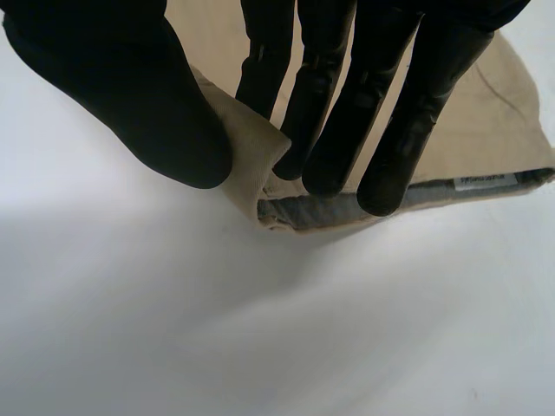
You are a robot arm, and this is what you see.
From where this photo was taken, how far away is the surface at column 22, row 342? 9.1 in.
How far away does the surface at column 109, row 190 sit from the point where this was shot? 10.2 in.
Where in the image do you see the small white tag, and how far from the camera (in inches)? column 481, row 182, 12.7 in
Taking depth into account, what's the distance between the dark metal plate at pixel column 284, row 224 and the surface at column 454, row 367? The camera can't see the dark metal plate from here.
